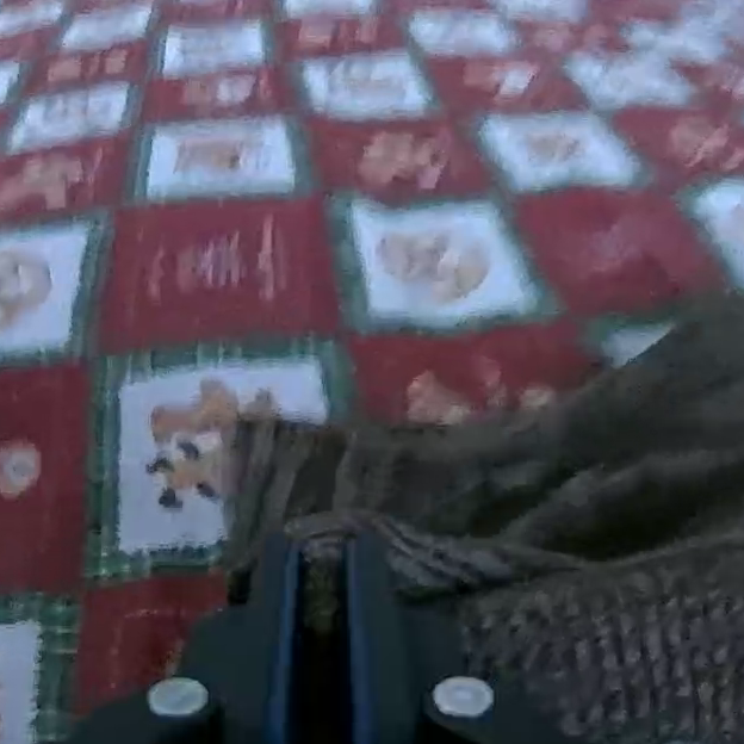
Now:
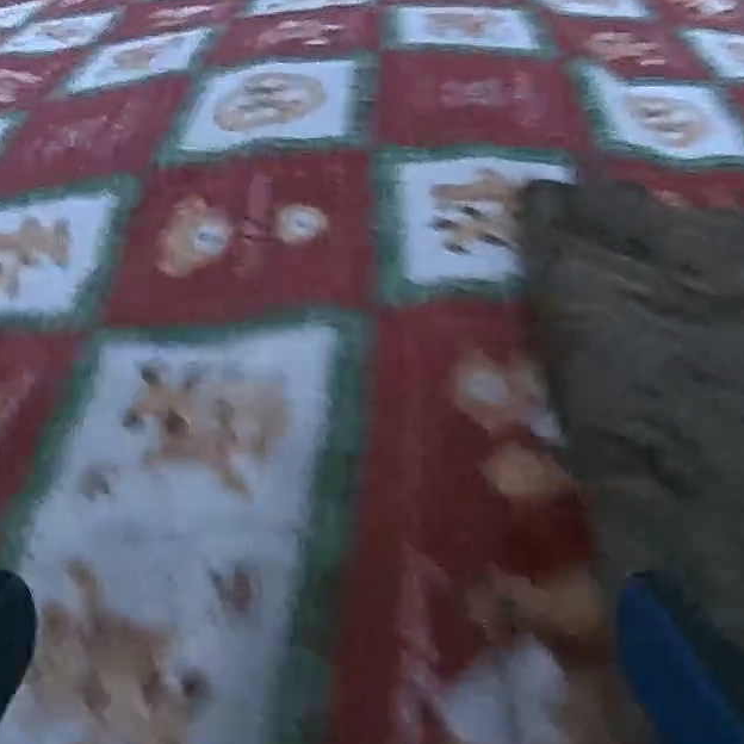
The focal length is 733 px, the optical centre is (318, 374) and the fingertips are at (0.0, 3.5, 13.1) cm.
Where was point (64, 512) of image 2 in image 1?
out of view
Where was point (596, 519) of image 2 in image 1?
out of view
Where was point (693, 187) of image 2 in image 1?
[454, 360]
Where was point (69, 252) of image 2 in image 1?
out of view
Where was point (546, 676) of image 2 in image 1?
out of view
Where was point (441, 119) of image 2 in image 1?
[172, 309]
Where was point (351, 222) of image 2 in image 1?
[65, 469]
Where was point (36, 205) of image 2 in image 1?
out of view
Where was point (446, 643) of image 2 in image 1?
out of view
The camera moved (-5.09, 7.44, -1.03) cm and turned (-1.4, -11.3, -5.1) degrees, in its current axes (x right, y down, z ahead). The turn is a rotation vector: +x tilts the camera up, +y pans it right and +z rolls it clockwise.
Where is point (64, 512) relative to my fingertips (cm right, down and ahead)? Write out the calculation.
Match in image 1: out of view, so can't triangulate
Depth ~ 18.1 cm
Right of the camera ~ -6.6 cm
Down from the camera ~ 3.6 cm
From the fingertips = (right, down, depth) - fingertips = (-6.6, 3.6, 18.1) - (0.0, 3.5, 13.1) = (-6.6, 0.1, 5.0) cm
If I closed now, would that point be between the fingertips? no
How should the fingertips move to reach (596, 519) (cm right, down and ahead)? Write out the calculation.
Match in image 1: out of view, so can't triangulate
Depth ~ 15.8 cm
Right of the camera ~ 6.4 cm
Down from the camera ~ 3.3 cm
From the fingertips = (right, down, depth) - fingertips = (6.4, 3.3, 15.8) - (0.0, 3.5, 13.1) = (6.4, -0.2, 2.7) cm
If I closed now, would that point be between the fingertips? no
